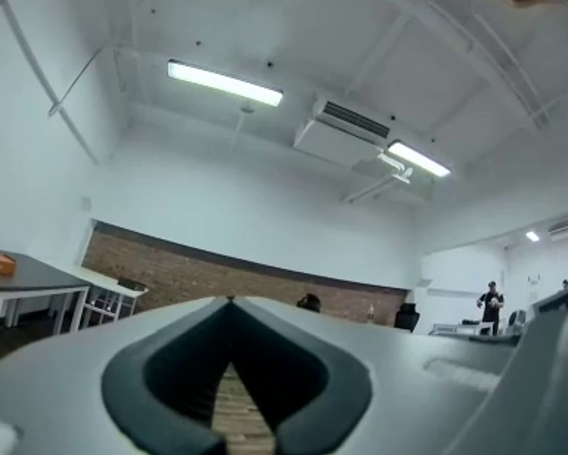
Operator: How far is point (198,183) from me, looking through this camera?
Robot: 9.2ft.
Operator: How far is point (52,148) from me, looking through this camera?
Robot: 4.0ft.
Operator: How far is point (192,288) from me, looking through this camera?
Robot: 8.7ft.
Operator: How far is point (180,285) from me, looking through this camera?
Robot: 8.6ft.
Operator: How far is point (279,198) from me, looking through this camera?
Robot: 10.7ft.
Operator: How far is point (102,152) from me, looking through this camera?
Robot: 6.8ft.
